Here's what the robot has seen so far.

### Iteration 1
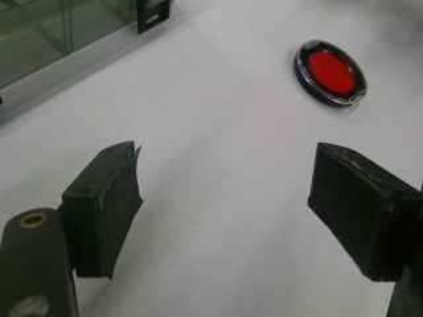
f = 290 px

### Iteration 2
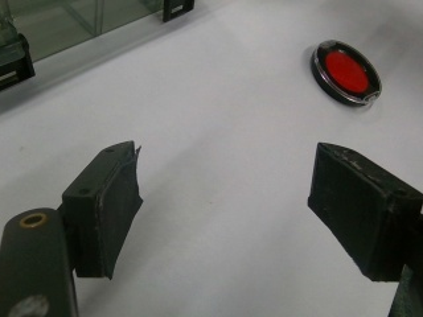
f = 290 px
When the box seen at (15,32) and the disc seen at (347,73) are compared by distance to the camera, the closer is the box.
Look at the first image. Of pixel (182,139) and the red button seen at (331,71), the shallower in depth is pixel (182,139).
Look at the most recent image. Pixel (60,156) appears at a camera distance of one hundred thirty millimetres.
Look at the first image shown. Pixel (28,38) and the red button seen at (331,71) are two hundred four millimetres apart.
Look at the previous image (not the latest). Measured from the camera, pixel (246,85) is two hundred millimetres away.
